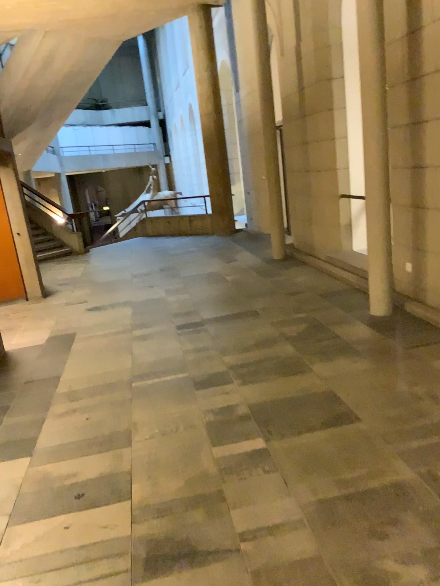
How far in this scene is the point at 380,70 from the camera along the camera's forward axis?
4.09 m

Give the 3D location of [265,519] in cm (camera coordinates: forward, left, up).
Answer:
(218, -21, -104)

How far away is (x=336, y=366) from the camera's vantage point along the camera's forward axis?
12.1ft

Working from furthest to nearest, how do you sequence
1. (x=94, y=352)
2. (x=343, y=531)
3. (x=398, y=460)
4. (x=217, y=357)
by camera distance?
(x=94, y=352) → (x=217, y=357) → (x=398, y=460) → (x=343, y=531)

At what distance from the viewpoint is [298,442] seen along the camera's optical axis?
2.74m

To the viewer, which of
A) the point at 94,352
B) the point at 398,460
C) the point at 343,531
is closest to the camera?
the point at 343,531

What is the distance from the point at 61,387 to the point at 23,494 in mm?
1388

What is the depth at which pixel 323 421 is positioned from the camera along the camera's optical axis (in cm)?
293

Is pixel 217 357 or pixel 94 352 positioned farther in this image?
pixel 94 352

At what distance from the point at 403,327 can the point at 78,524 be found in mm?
3193

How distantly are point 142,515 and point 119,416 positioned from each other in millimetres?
1065

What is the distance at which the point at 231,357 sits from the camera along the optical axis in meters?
4.11

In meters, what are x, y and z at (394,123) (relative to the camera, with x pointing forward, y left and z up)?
(4.51, -1.62, 1.51)

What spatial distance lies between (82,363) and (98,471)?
69.8 inches

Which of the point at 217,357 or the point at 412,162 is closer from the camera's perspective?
the point at 217,357

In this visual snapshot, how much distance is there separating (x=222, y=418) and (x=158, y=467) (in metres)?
0.58

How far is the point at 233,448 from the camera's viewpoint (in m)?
2.75

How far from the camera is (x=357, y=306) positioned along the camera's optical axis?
16.4ft

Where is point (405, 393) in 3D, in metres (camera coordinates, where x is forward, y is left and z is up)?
(3.13, -1.20, -0.69)

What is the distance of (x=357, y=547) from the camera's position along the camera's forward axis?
6.43 ft

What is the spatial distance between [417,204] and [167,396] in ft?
9.94

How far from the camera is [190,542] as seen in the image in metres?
2.10
